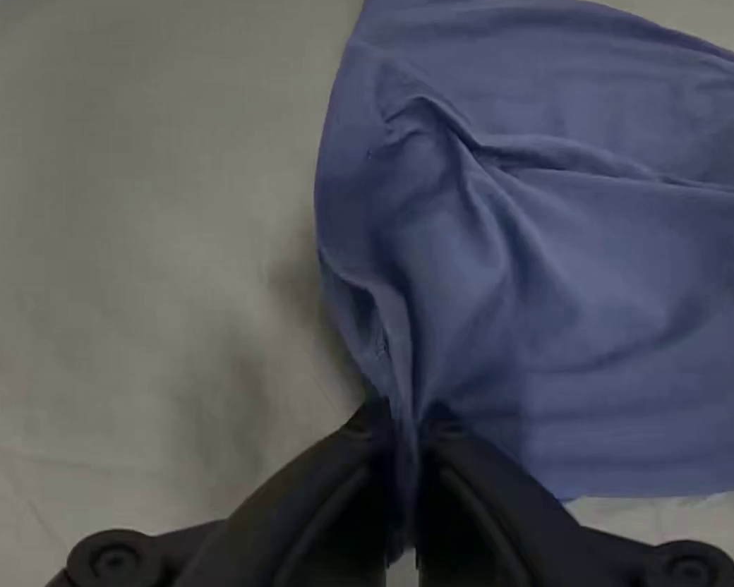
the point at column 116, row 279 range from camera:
14.5 cm
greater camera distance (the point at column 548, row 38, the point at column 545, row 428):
The point at column 548, row 38
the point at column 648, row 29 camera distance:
19.7 cm
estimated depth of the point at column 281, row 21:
22.5 cm
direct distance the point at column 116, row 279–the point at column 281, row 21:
20.0 cm
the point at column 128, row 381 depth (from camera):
12.8 cm
